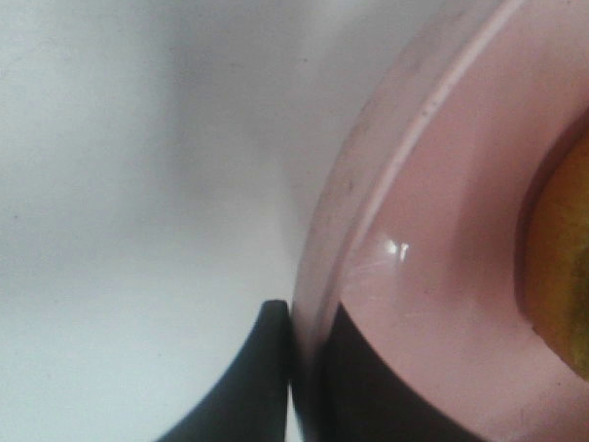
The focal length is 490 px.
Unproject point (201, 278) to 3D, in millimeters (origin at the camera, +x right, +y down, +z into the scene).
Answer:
(-33, 21, 174)

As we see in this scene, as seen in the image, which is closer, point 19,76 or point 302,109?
point 19,76

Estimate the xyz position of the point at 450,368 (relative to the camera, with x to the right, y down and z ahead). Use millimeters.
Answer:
(48, 45, 152)

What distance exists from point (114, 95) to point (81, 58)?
0.043 ft

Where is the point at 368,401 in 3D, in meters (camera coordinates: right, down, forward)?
(0.011, 0.028, 0.076)

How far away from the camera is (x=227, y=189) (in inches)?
6.41

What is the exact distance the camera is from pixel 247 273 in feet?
0.59

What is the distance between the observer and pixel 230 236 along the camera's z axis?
17.1cm

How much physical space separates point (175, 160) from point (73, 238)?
0.129 feet

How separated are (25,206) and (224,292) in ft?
0.23

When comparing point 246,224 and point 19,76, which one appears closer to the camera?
point 19,76

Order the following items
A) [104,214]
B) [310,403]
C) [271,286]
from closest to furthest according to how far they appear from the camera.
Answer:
[310,403], [104,214], [271,286]

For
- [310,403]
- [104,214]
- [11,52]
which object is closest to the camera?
[310,403]

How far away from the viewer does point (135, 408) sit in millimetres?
180

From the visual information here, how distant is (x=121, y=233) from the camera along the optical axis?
157 millimetres

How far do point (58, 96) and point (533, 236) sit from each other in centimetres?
14.5

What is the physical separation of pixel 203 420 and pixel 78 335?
111mm

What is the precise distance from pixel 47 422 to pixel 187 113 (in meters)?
0.11

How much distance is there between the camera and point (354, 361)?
0.09 m

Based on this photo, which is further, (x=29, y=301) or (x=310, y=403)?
(x=29, y=301)

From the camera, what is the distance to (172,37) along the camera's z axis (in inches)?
5.62

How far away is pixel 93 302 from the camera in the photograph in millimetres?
161

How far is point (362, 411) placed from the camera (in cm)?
7.3
